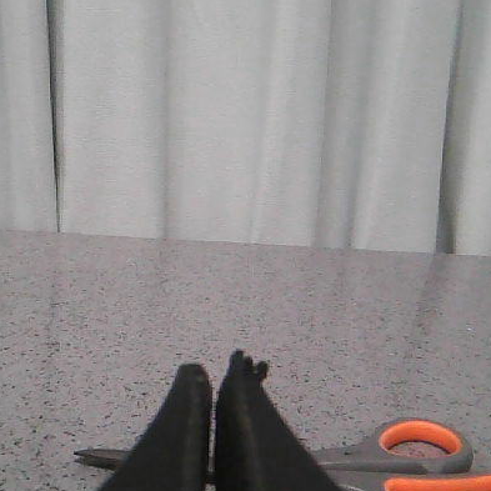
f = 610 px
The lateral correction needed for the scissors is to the right.
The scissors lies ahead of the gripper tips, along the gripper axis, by 116 mm.
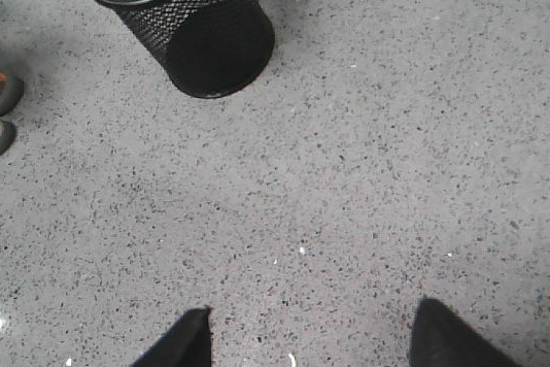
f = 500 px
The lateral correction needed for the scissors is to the left.
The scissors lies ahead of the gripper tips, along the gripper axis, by 312 mm.
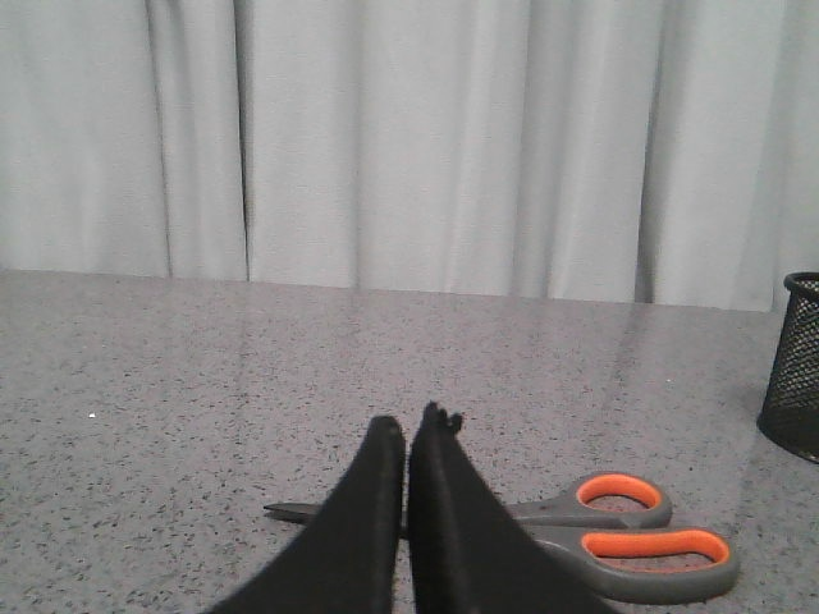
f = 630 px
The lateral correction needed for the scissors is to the right.
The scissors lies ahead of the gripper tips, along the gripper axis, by 117 mm.
